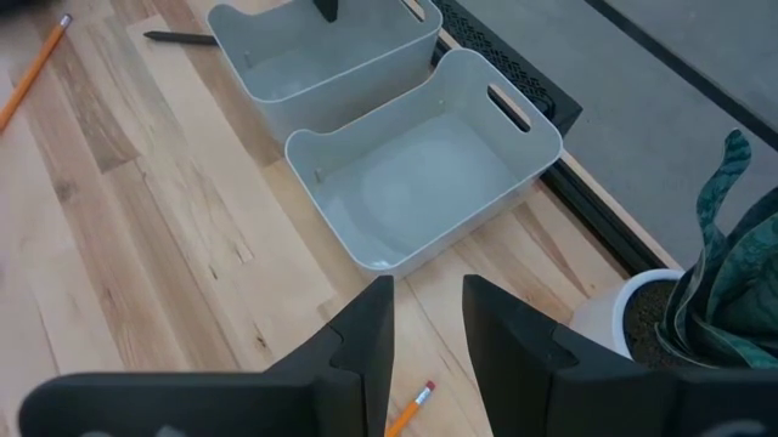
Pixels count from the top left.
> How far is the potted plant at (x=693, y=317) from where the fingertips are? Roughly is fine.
about 19 centimetres
